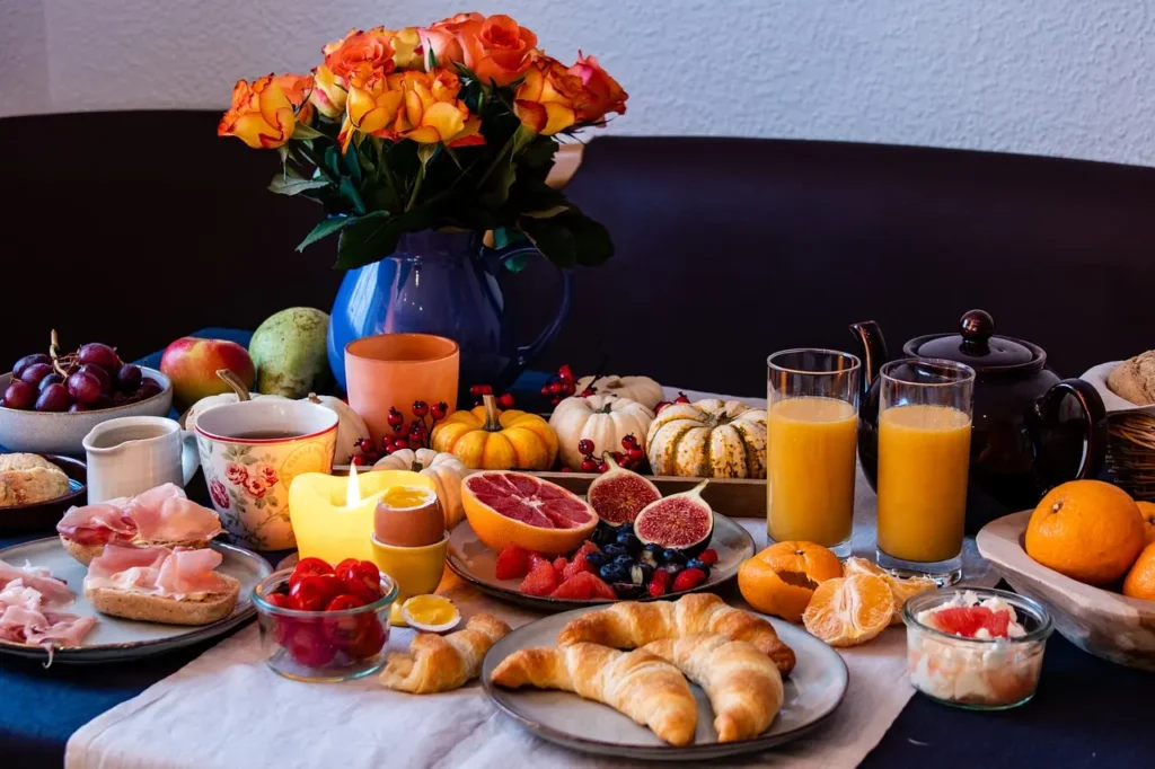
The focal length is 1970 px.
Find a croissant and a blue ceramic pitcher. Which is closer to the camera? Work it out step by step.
Croissant: pixel (676, 625), depth ≈ 125.9 cm
Blue ceramic pitcher: pixel (439, 303), depth ≈ 170.0 cm
Comparison: 125.9 < 170.0
Answer: croissant
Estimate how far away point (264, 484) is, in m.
1.426
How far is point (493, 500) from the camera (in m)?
1.423
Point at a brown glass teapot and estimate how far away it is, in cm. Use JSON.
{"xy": [1003, 416], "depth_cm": 140.3}
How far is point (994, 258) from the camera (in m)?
2.121
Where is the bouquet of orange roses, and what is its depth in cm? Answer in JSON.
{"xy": [432, 138], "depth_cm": 153.9}
